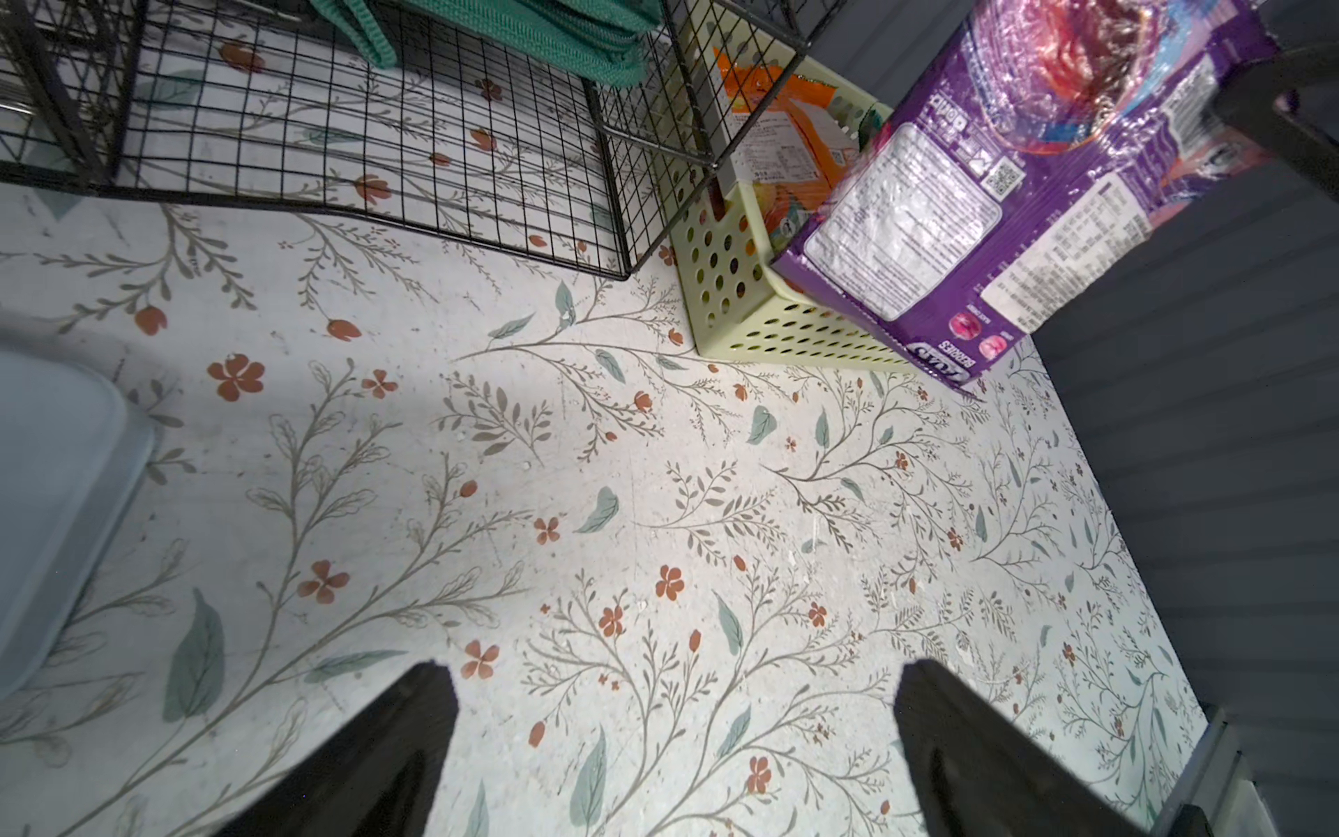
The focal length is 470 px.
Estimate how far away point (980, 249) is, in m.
0.22
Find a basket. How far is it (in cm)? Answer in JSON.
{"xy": [755, 321], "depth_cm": 26.4}
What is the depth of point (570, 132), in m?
0.31
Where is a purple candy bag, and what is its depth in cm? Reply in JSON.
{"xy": [1053, 137], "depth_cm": 19.1}
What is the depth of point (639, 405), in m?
0.27
